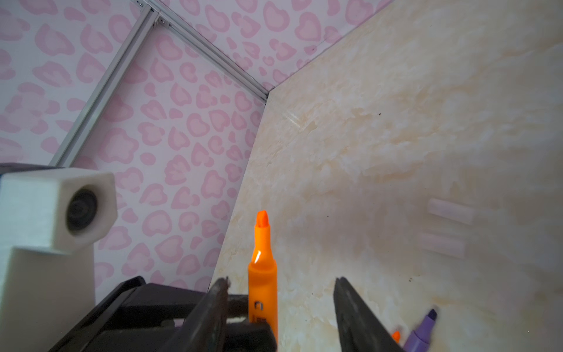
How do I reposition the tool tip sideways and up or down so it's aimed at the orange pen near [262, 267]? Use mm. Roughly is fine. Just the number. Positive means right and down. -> (-9, -10)
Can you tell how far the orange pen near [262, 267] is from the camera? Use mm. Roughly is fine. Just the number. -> 94
